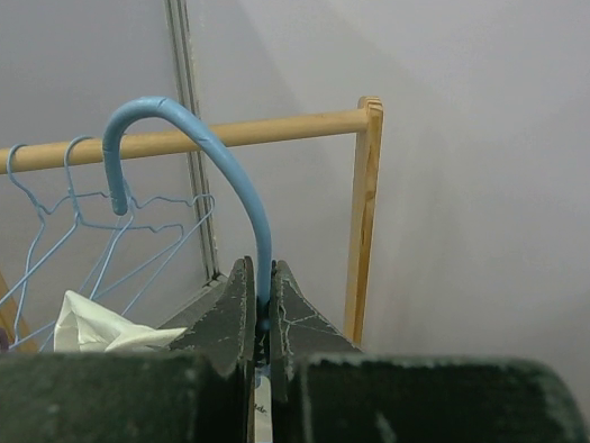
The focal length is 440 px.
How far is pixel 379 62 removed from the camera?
0.70m

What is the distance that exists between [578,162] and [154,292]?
0.93 m

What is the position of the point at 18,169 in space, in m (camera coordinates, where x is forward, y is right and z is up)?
(0.472, -0.310, 0.059)

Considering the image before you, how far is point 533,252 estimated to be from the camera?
0.67m

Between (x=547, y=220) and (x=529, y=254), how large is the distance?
61 millimetres

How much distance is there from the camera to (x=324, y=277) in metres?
0.97

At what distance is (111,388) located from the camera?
0.03m

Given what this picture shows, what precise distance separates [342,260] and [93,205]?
52.8cm

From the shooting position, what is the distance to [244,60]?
87.4 centimetres

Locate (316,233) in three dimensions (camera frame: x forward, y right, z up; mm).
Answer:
(931, 44, -25)

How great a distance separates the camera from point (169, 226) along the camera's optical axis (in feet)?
3.47

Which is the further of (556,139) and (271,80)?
(271,80)

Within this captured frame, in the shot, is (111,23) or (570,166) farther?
(111,23)

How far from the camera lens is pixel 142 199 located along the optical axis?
98.3cm

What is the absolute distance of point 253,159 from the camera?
965 millimetres

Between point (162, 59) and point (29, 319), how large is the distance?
1.976ft

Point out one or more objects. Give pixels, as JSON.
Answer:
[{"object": "hook", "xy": [153, 108]}]

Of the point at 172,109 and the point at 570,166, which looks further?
the point at 570,166
